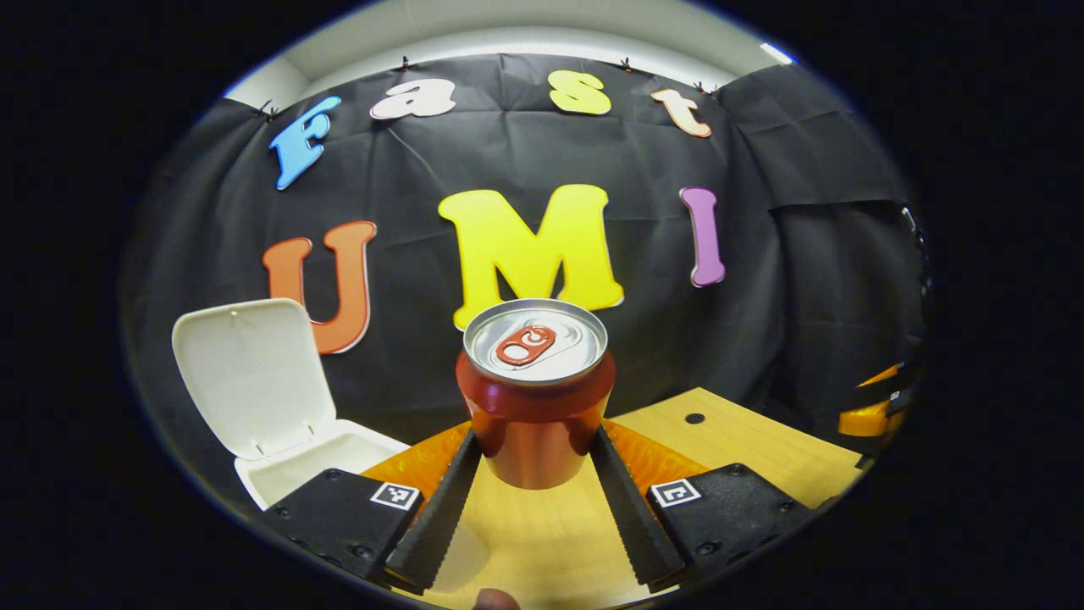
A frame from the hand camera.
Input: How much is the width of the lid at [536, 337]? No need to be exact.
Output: roughly 5 centimeters
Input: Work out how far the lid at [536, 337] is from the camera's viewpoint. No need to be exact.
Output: roughly 10 centimeters
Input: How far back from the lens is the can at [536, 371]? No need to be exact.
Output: roughly 9 centimeters
